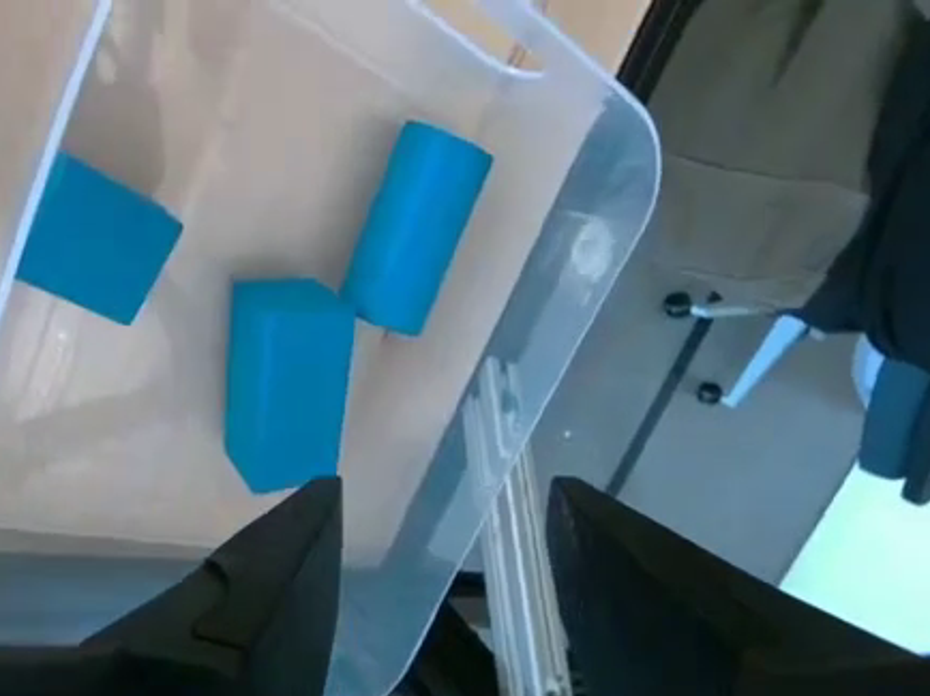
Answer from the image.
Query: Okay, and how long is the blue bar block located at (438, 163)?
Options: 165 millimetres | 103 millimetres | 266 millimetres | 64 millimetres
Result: 64 millimetres
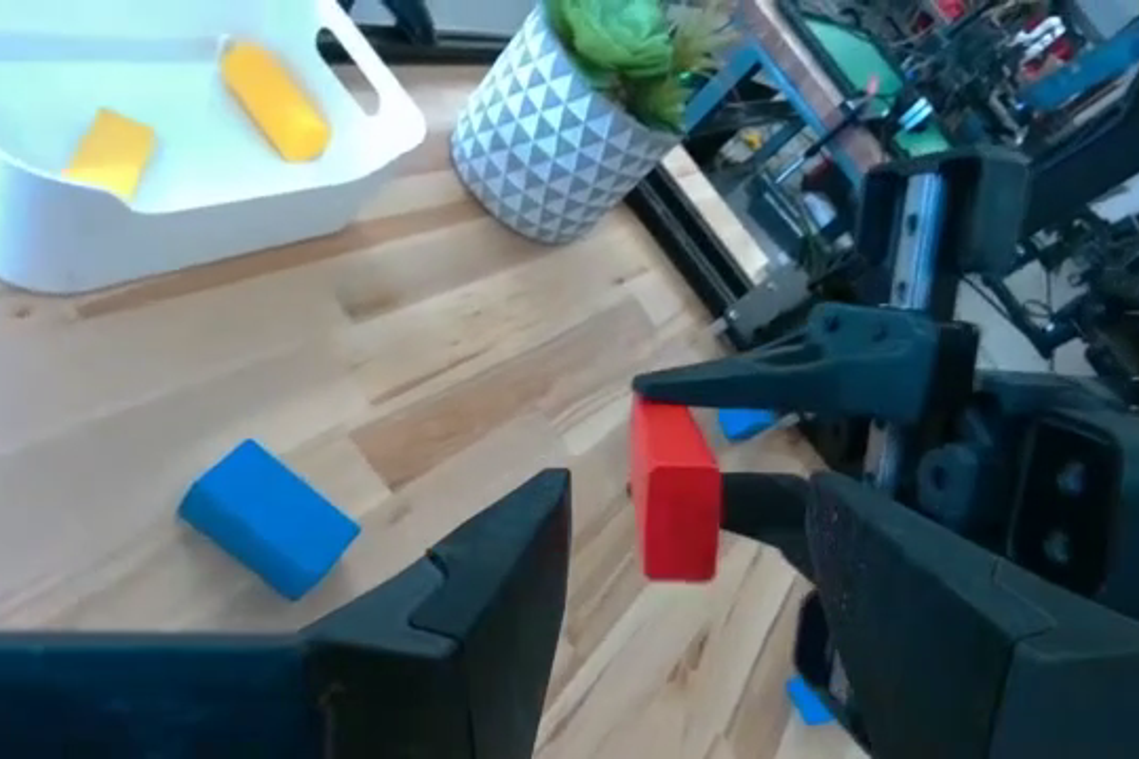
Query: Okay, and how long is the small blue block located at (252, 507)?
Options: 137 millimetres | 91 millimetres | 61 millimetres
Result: 61 millimetres
